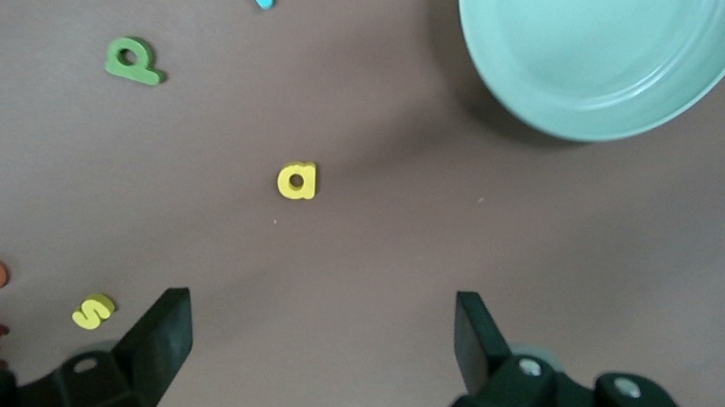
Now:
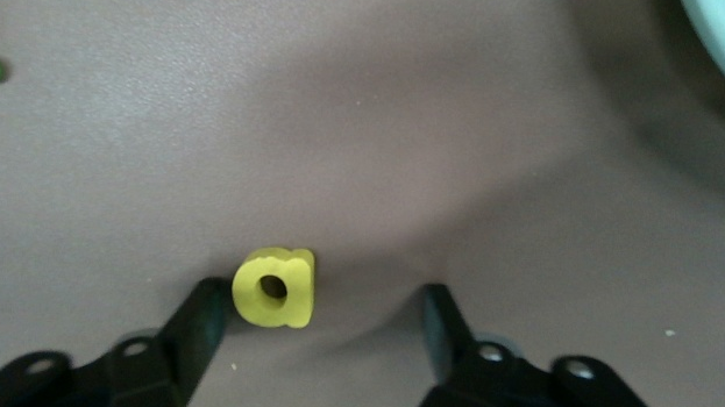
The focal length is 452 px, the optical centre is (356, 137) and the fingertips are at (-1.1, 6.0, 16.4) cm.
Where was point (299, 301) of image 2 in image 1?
[309, 186]
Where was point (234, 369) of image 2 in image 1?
[275, 222]
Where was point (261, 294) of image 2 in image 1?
[291, 183]
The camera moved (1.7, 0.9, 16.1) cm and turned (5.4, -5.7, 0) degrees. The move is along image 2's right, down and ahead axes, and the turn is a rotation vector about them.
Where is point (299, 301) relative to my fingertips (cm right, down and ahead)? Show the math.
Match in image 1: (309, 186)
Lens distortion: small
With the camera's turn undone = (309, 186) rotated by (-5.4, 5.7, 0) degrees = (354, 229)
Disparity in y = 229 − 301 = -72 px
Pixels from centre = 229 − 137 = 92 px
Depth = (focal length × move down − pixels from centre × move ahead) / disparity = (452 × 0.9 − 92 × 16.1) / (-72) = (406.8 − 1481.2) / (-72) = -1074.4 / (-72) = 14.9 cm
Right of the camera = (x − centre x) × depth / focal length = (299 − 356) × 14.9 / 452 = -1.9 cm
Down from the camera = (y − centre y) × depth / focal length = (301 − 137) × 14.9 / 452 = 5.4 cm
From the fingertips = (right, down, depth) − fingertips = (-1.9, 5.4, 14.9) − (-1.1, 6.0, 16.4) = (-0.8, -0.6, -1.5) cm
Is that point where the fingertips would close? yes
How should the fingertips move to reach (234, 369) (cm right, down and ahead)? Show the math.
Match in image 1: (275, 222)
Lens distortion: small
With the camera's turn undone = (275, 222) rotated by (-5.4, 5.7, 0) degrees = (319, 266)
Disparity in y = 266 − 369 = -103 px
Pixels from centre = 266 − 137 = 129 px
Depth = (focal length × move down − pixels from centre × move ahead) / disparity = (452 × 0.9 − 129 × 16.1) / (-103) = (406.8 − 2076.9) / (-103) = -1670.1 / (-103) = 16.2 cm
Right of the camera = (x − centre x) × depth / focal length = (234 − 356) × 16.2 / 452 = -4.4 cm
Down from the camera = (y − centre y) × depth / focal length = (369 − 137) × 16.2 / 452 = 8.3 cm
From the fingertips = (right, down, depth) − fingertips = (-4.4, 8.3, 16.2) − (-1.1, 6.0, 16.4) = (-3.3, 2.3, -0.2) cm
Is that point where the fingertips would close? no
